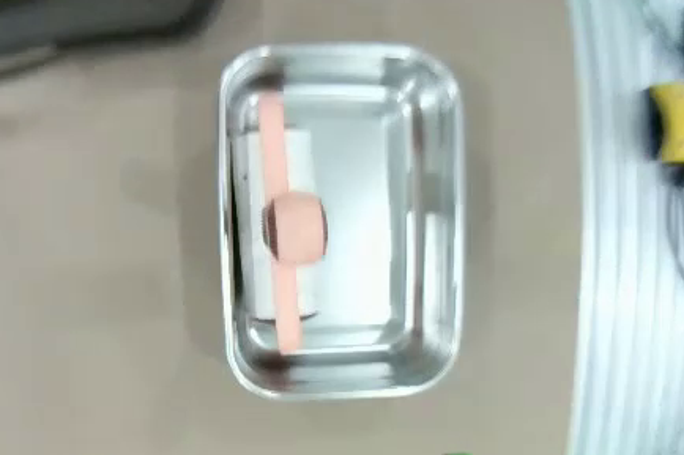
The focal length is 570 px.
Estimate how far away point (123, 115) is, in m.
0.328
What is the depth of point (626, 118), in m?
0.493
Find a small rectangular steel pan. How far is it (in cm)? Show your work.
Location: (342, 384)
Edge pixels: (342, 43), (342, 397)
Apparent size = 397 − 43 = 354 px
Real size ≈ 18.8 cm
Distance = focal length × real size ÷ apparent size = 570 × 18.8 ÷ 354 = 30.3 cm
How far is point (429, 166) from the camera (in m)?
0.321
